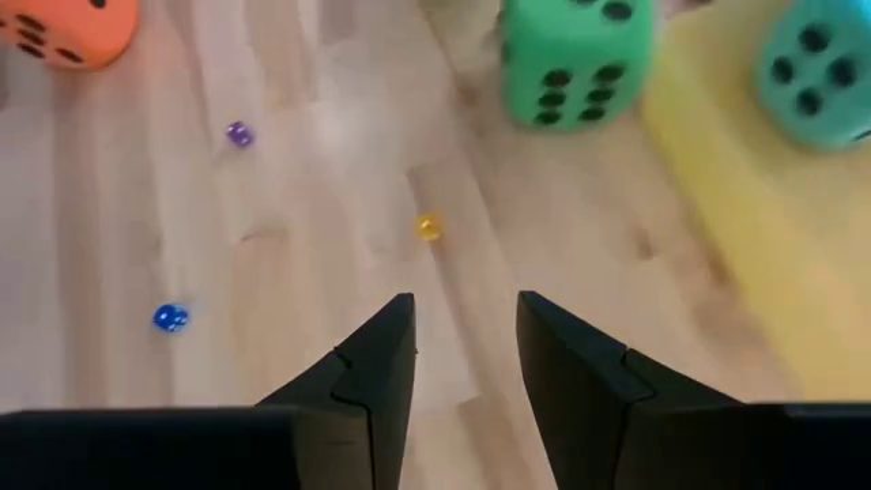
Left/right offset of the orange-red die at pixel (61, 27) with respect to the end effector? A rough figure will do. Left: 28 centimetres.
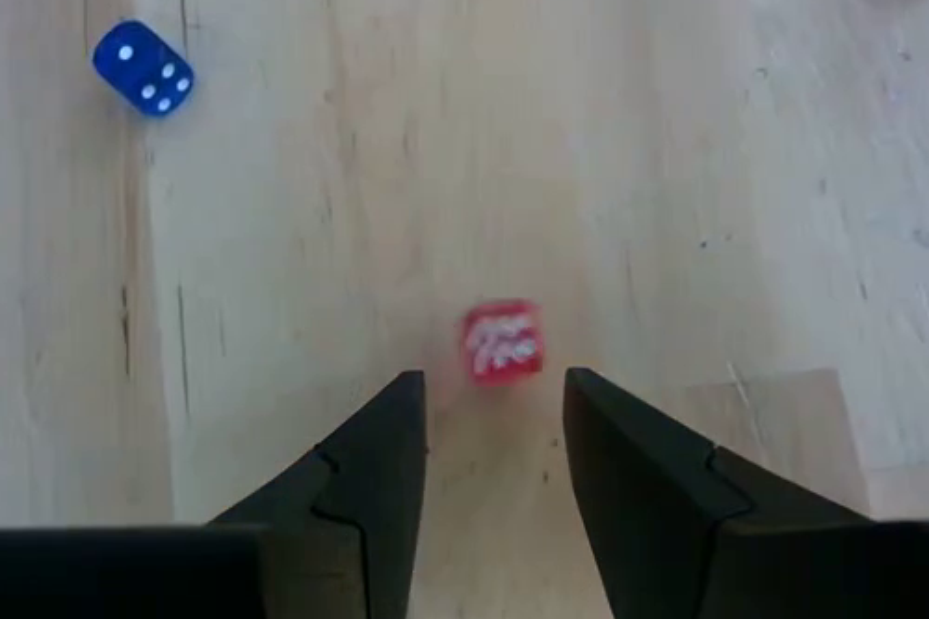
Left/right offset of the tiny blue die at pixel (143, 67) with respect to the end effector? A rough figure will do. Left: 7 centimetres.
